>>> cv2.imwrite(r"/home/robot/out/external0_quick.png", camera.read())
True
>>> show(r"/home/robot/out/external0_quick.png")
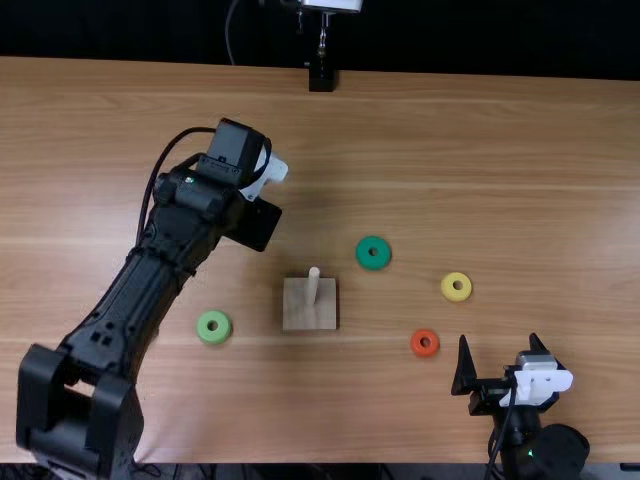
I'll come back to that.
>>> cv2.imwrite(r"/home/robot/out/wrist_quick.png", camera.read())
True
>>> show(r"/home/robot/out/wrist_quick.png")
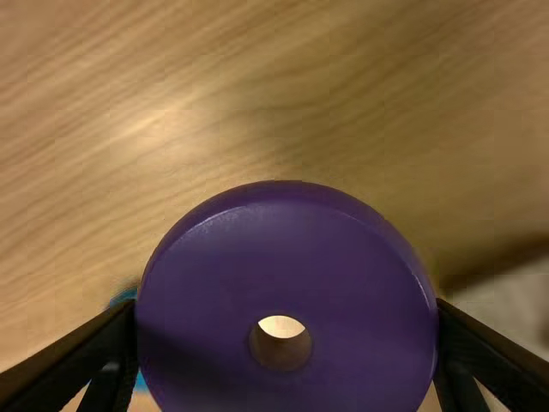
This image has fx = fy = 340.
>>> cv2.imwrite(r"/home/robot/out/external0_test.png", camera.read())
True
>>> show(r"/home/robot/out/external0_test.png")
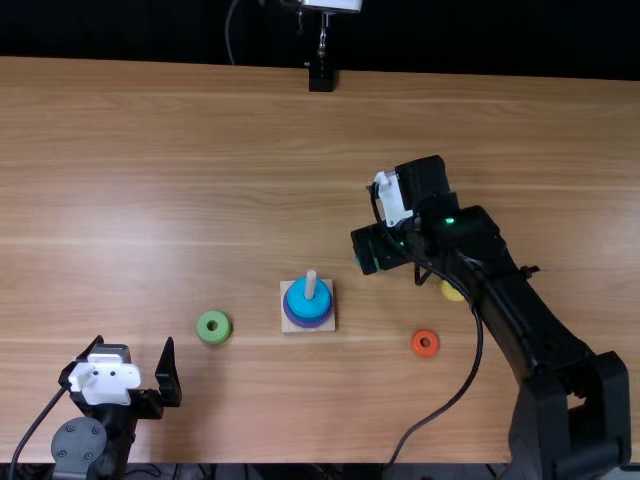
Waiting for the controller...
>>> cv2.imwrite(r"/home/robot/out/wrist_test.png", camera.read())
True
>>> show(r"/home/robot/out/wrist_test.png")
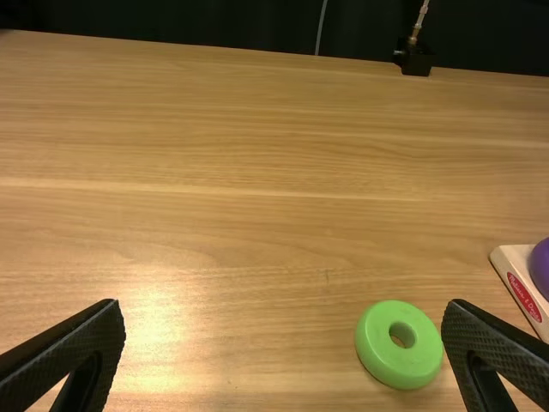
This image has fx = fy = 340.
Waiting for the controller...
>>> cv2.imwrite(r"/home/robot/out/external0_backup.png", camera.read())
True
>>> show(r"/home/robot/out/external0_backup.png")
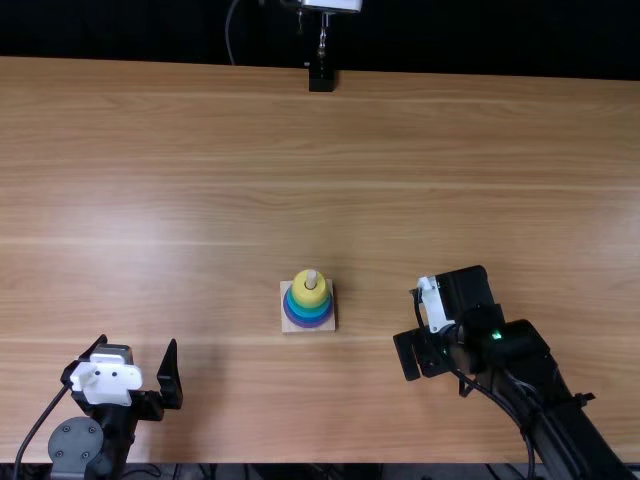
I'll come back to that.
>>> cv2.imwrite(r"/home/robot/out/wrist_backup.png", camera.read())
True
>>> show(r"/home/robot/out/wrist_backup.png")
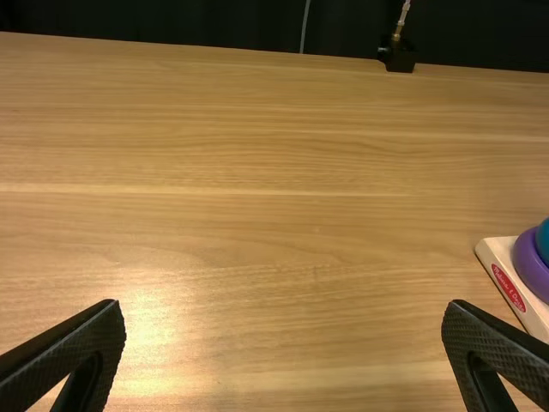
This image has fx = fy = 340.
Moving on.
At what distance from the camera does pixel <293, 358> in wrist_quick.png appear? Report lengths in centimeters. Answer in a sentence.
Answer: The depth of pixel <293, 358> in wrist_quick.png is 8.7 cm.
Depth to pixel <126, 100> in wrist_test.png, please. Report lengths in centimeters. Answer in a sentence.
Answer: The distance between the lens and pixel <126, 100> in wrist_test.png is 40.4 cm.
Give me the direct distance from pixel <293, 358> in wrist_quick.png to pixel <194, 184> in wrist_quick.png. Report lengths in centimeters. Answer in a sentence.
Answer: Pixel <293, 358> in wrist_quick.png and pixel <194, 184> in wrist_quick.png are 14.3 cm apart.
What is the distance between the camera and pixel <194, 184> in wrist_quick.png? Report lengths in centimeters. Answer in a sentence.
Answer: Pixel <194, 184> in wrist_quick.png has a depth from the camera of 20.8 cm.
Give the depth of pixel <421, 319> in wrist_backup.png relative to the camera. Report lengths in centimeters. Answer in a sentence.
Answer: The estimated depth of pixel <421, 319> in wrist_backup.png from the camera is 23.3 cm.
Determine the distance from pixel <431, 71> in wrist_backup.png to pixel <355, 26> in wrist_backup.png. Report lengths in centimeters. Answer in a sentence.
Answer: distance from pixel <431, 71> in wrist_backup.png to pixel <355, 26> in wrist_backup.png is roughly 15.1 cm
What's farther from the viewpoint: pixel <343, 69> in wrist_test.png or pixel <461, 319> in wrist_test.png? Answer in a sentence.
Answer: Depth comparison of pixel <343, 69> in wrist_test.png and pixel <461, 319> in wrist_test.png: the farther is pixel <343, 69> in wrist_test.png.
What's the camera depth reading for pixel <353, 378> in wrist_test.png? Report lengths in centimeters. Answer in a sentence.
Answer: The camera depth at pixel <353, 378> in wrist_test.png is 20.0 cm.
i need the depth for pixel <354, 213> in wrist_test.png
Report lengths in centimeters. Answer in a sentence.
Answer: The estimated depth of pixel <354, 213> in wrist_test.png from the camera is 30.4 cm.
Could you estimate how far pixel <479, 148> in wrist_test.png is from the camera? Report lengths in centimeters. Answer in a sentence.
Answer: Pixel <479, 148> in wrist_test.png lies at roughly 40.5 cm from the camera.
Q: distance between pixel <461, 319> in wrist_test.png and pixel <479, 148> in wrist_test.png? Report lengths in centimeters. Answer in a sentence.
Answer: The 3D distance between pixel <461, 319> in wrist_test.png and pixel <479, 148> in wrist_test.png comes to 39.9 cm.
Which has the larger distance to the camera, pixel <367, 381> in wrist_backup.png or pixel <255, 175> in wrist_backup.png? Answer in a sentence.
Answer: Comparing pixel <367, 381> in wrist_backup.png with pixel <255, 175> in wrist_backup.png, the object at greater depth is pixel <255, 175> in wrist_backup.png.
